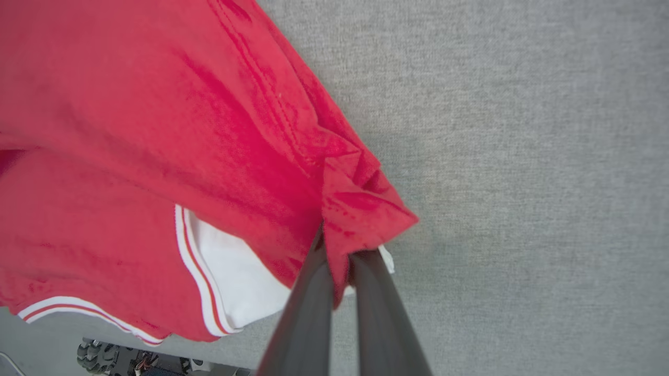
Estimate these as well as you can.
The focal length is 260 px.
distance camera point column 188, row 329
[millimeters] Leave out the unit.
159
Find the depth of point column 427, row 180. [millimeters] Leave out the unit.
125
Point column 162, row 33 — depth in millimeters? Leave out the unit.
123
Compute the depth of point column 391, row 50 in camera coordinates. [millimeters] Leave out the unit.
115
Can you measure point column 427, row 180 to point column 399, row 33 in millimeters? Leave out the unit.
69
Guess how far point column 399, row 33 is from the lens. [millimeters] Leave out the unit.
113
